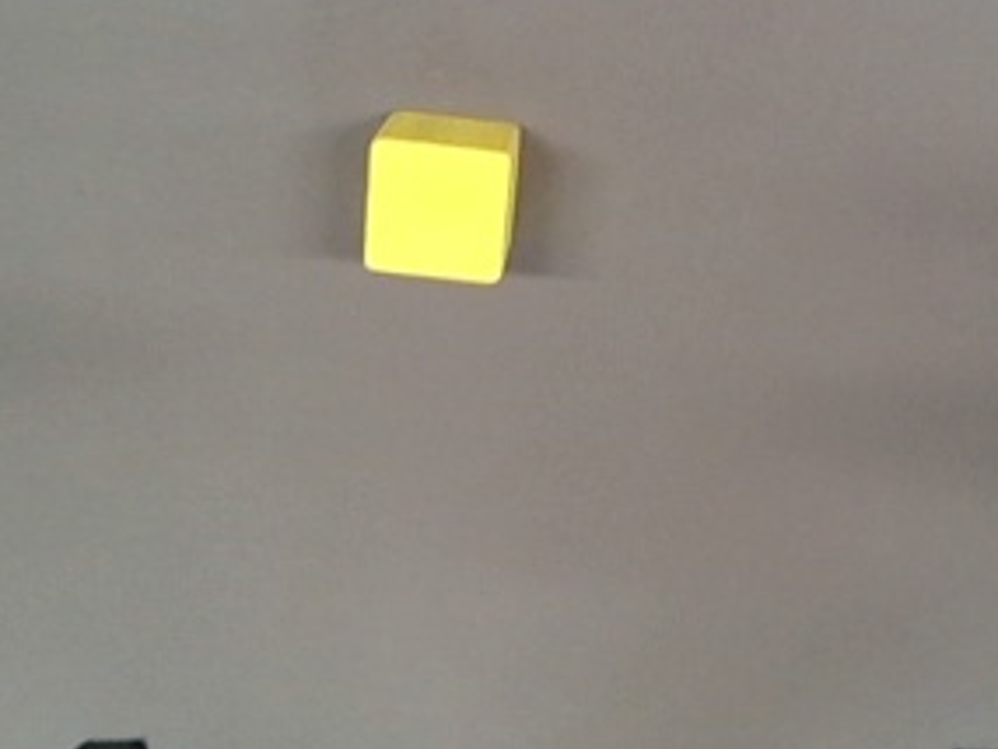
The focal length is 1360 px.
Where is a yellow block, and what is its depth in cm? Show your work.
Location: (446, 173)
Endpoints: (369, 189), (512, 205)
Size in pixels = √((512 − 369)² + (205 − 189)²) = 144 px
True size ≈ 5.1 cm
Distance = focal length × true size / size in pixels = 1360 × 5.1 / 144 = 48.2 cm
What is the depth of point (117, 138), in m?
0.52
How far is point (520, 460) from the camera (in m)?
0.57
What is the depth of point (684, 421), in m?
0.57
